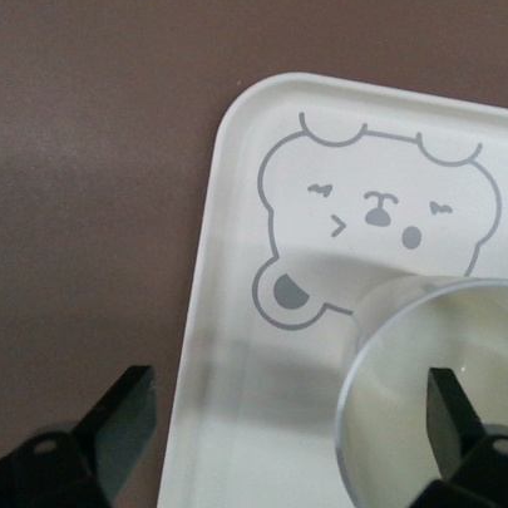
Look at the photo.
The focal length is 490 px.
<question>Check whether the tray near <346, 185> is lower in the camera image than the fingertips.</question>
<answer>No.</answer>
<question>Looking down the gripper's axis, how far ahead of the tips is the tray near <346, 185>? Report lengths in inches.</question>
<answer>1.8 inches or so.</answer>
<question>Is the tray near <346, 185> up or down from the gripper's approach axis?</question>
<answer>Move up.</answer>
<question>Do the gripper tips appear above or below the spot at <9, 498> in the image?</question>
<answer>In the image, the gripper tips are above the spot at <9, 498>.</answer>
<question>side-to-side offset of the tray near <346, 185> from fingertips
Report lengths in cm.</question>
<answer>2.1 centimetres to the right or so.</answer>
